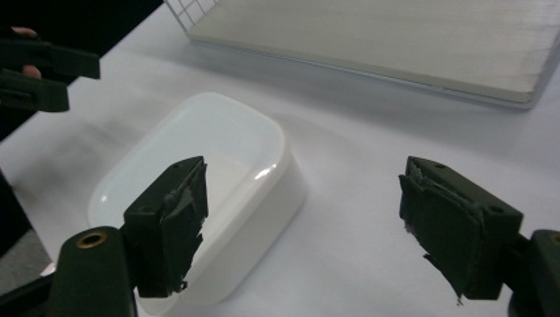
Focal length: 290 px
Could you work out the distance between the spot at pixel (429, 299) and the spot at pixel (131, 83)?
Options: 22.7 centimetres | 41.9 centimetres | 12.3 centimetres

41.9 centimetres

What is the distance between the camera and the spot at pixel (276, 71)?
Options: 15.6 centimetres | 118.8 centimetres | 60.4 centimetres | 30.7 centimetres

30.7 centimetres

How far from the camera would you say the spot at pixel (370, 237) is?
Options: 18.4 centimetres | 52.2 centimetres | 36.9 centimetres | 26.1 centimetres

18.4 centimetres

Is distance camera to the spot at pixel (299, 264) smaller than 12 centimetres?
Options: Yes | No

No

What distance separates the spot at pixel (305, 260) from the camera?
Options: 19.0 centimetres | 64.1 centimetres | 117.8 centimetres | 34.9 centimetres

19.0 centimetres

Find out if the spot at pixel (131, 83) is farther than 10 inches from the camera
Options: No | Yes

Yes

